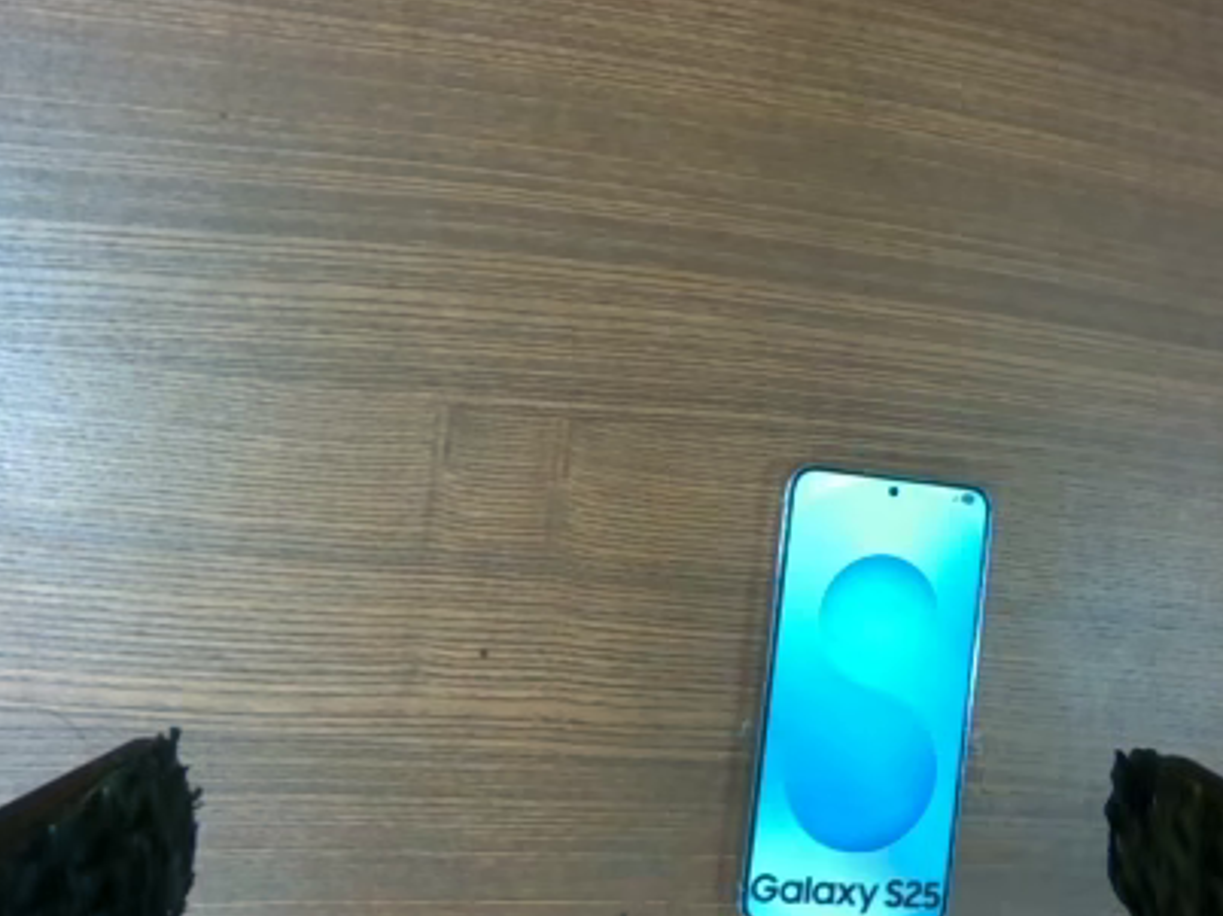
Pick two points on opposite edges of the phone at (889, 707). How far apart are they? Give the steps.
Actual span ≈ 6.7 cm
Opposite edges: (768, 693), (968, 716)
Apparent span = √((968 − 768)² + (716 − 693)²) = 201 px
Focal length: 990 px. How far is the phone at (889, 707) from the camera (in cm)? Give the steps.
Distance from the camera = focal length × actual span / apparent span = 990 × 6.7 / 201 = 33.0 cm
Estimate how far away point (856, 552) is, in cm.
31.5
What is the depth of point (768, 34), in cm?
32.2
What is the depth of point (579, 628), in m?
0.30
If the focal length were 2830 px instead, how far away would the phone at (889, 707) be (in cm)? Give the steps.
Distance from the camera = focal length × actual span / apparent span = 2830 × 6.7 / 201 = 94.3 cm
